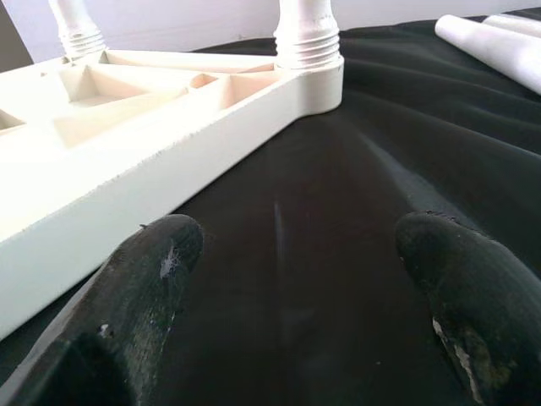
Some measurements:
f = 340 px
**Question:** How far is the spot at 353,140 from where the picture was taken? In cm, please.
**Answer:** 23.7 centimetres

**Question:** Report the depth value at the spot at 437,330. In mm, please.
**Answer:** 80 millimetres

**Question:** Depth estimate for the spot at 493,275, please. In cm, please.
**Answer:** 6.5 centimetres

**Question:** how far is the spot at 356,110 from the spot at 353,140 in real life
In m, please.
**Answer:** 0.053 metres

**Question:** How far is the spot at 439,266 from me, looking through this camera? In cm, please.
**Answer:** 7.8 centimetres

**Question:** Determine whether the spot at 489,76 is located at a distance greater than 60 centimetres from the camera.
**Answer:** no

